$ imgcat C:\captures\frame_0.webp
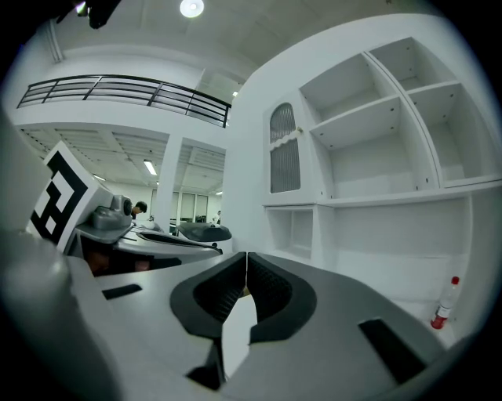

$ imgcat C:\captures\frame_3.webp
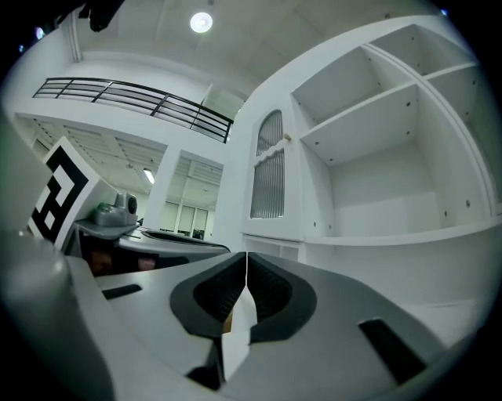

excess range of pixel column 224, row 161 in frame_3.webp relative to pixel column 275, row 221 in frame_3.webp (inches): 68.1
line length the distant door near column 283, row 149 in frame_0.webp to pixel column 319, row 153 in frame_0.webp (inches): 6.7
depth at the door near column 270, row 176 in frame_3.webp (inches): 17.2
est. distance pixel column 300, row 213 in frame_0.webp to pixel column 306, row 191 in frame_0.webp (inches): 12.1
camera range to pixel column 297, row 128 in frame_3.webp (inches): 14.4
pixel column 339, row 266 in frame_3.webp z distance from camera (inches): 13.6
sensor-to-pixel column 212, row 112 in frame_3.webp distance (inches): 91.7
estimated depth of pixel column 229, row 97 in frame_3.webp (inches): 112.9
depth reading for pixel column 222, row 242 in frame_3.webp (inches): 52.9
